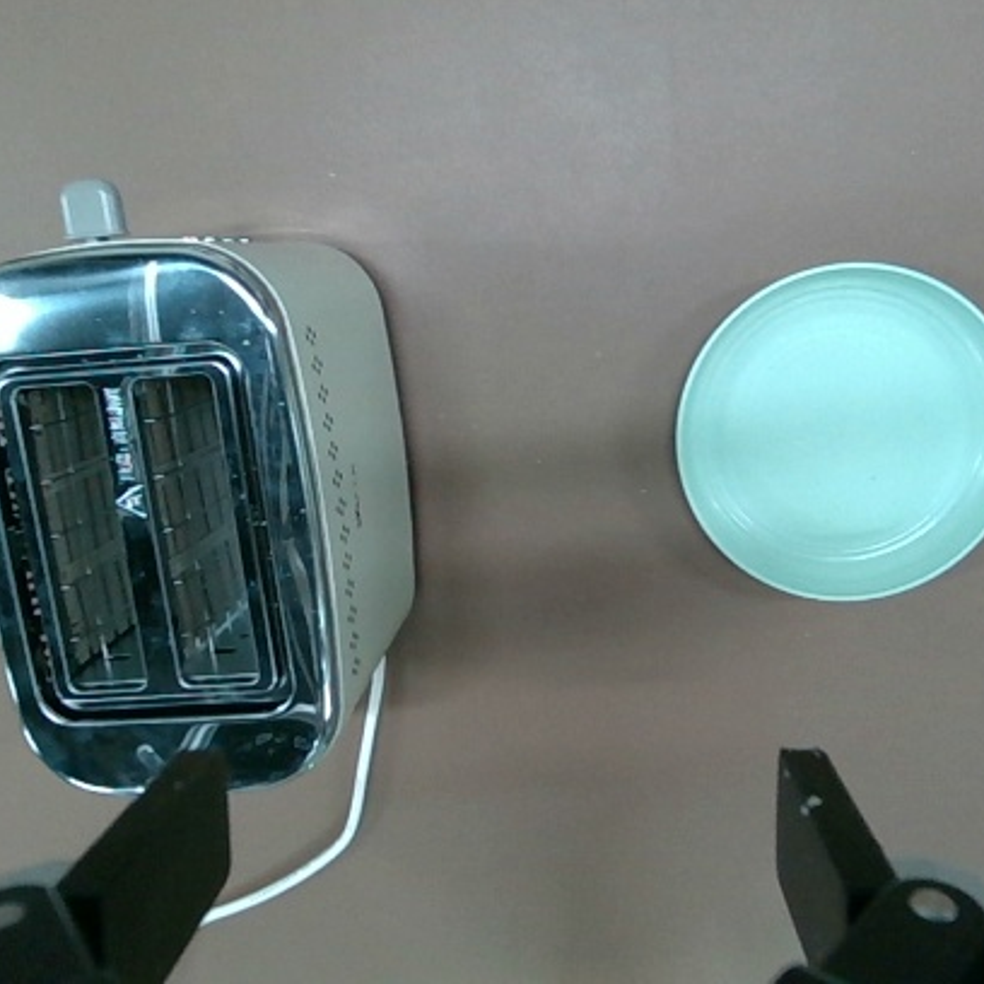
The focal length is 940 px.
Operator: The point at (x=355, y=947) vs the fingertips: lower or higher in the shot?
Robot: lower
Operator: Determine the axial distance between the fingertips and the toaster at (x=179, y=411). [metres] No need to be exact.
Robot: roughly 0.25 m
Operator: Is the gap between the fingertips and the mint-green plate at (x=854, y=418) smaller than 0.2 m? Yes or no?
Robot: no
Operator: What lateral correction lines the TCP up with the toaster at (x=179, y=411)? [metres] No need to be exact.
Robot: left 0.16 m
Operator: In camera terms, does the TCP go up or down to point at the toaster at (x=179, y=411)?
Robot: up
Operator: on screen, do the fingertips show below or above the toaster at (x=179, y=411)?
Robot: below
